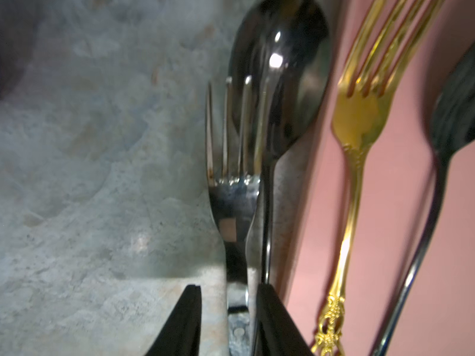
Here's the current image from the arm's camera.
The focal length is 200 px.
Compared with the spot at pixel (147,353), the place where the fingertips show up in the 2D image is higher.
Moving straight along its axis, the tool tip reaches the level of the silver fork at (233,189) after 1.0cm.
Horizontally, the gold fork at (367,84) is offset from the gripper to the right.
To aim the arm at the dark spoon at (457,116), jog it 9.7cm right and 7.2cm up.
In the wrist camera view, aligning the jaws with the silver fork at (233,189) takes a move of 0.1cm right and 4.7cm up.
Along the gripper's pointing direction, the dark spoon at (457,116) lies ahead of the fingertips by 2.4cm.
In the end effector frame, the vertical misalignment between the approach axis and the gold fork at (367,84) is 8.4cm up.
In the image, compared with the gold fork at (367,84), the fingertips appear lower.
